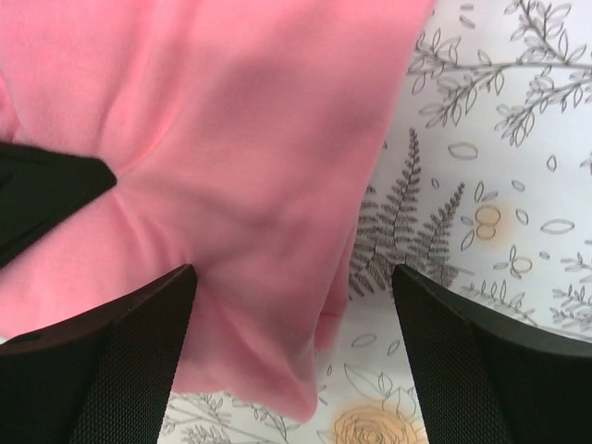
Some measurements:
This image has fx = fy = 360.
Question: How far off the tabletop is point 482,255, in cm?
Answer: 0.0cm

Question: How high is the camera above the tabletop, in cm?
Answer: 14.6cm

